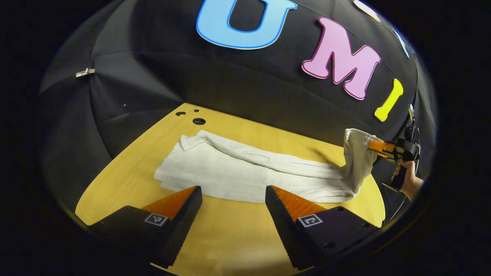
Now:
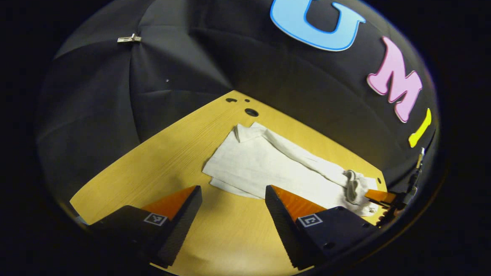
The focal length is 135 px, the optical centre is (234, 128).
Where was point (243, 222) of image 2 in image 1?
hidden
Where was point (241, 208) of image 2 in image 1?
hidden
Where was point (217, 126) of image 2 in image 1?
[166, 140]
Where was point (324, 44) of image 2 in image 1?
[248, 43]
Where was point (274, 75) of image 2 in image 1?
[212, 83]
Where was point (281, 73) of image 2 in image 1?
[217, 80]
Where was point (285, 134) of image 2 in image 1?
[230, 135]
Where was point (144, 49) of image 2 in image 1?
[99, 80]
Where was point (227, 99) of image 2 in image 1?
[176, 113]
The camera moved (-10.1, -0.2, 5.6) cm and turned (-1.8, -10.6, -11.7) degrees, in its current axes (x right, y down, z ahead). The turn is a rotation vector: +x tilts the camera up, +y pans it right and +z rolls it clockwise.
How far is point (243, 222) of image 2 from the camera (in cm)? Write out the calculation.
Match in image 1: hidden, so can't triangulate
Depth ≈ 17.1 cm
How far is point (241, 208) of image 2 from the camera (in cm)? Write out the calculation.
Match in image 1: hidden, so can't triangulate
Depth ≈ 19.5 cm
